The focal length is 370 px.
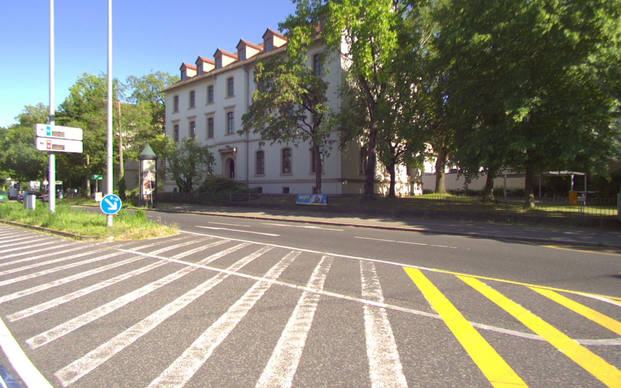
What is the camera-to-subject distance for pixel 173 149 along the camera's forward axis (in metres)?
36.5

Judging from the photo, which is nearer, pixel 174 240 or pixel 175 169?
pixel 174 240

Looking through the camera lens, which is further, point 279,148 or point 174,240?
point 279,148

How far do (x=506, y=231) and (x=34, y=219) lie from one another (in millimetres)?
18501

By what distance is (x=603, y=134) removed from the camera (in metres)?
16.1

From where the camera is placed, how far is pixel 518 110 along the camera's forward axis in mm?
15462

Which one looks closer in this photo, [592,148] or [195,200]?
[592,148]

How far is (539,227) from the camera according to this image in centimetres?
1522

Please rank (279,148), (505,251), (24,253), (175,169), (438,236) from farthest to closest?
(175,169) > (279,148) > (438,236) > (505,251) > (24,253)

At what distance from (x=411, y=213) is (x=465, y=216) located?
105 inches

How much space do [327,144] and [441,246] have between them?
2094 centimetres

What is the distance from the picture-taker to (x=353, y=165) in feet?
103

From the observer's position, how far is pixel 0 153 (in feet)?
220

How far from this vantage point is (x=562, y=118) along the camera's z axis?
51.8 ft

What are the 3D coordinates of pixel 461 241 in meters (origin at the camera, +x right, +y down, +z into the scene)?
(4.80, 1.45, 12.25)

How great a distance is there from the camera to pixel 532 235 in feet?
42.8

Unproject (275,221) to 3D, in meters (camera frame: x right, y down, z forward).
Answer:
(-1.93, 1.42, 20.04)

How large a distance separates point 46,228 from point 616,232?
64.6ft

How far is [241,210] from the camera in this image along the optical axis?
28.0 meters

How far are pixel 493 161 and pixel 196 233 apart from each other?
12947mm

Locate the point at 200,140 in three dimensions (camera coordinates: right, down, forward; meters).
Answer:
(-12.58, -5.92, 41.55)

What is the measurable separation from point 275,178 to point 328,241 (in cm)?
2365

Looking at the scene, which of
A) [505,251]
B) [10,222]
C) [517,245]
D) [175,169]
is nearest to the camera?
[505,251]
